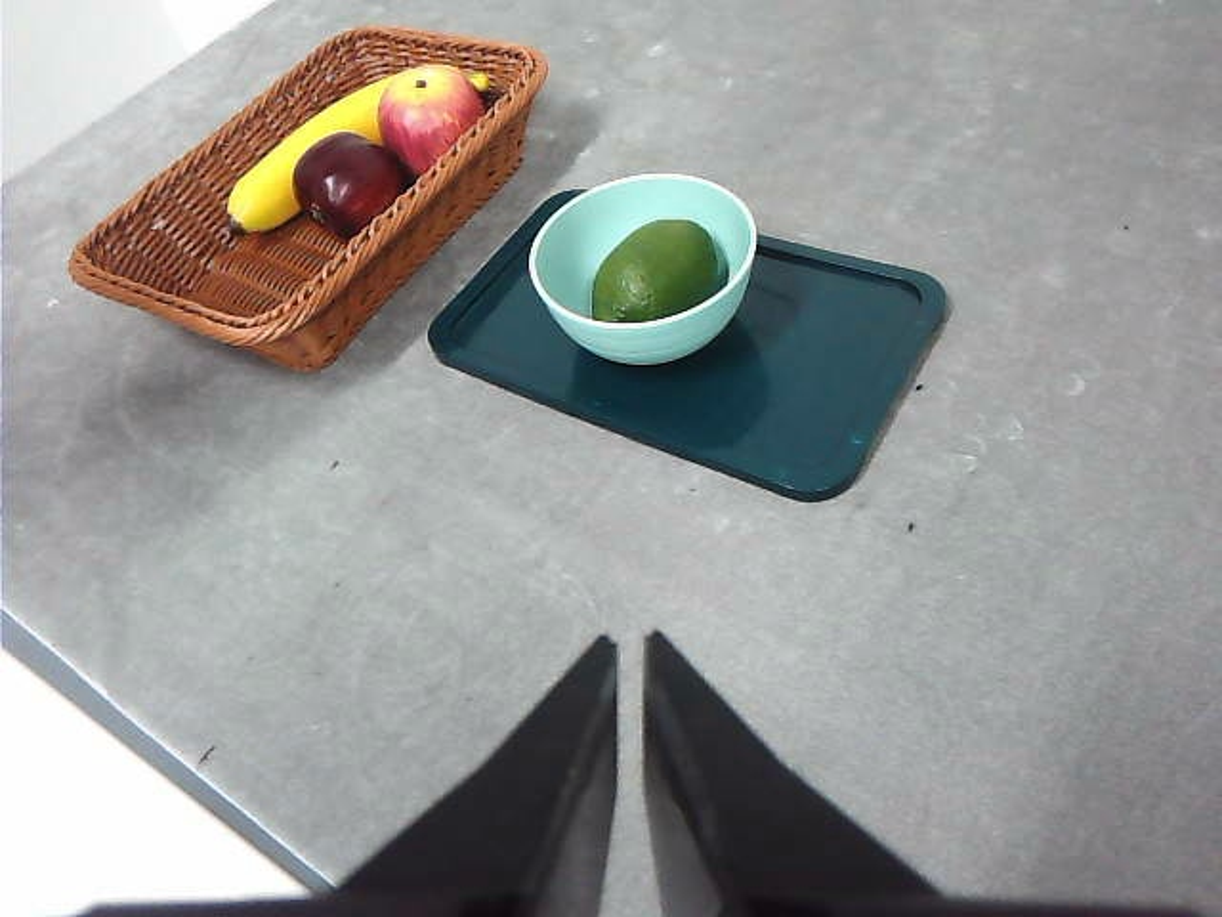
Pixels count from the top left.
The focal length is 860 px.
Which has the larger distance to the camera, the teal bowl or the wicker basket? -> The more distant is the wicker basket.
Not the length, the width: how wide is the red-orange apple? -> I'd put it at 6.9 centimeters.
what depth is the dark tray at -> The camera is 46.0 centimeters from the dark tray.
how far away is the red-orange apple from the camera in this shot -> It's roughly 54.5 centimeters from the lens.
